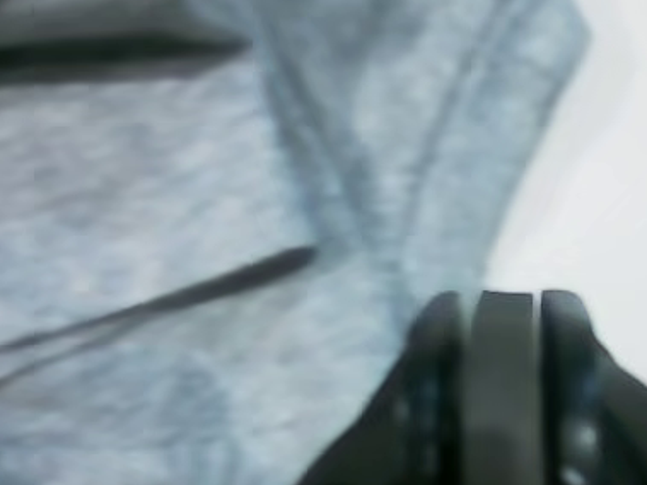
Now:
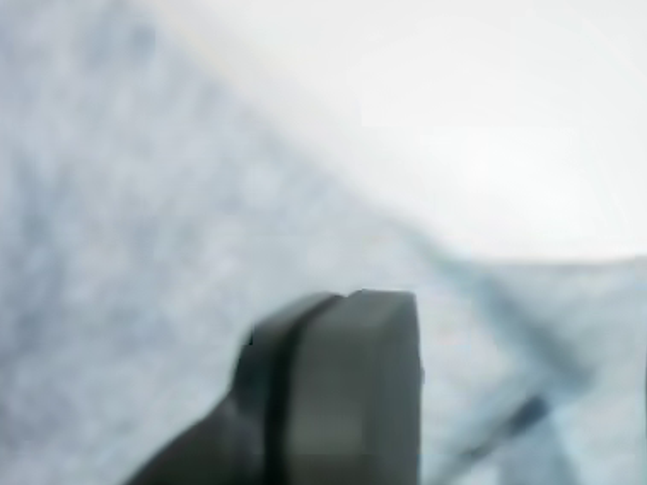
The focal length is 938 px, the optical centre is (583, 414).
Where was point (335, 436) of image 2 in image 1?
moved
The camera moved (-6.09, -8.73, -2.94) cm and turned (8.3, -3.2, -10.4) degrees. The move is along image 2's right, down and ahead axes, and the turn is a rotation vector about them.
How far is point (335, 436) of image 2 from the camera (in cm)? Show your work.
In image 1: it moved, so can't triangulate
Estimated depth: about 8.5 cm
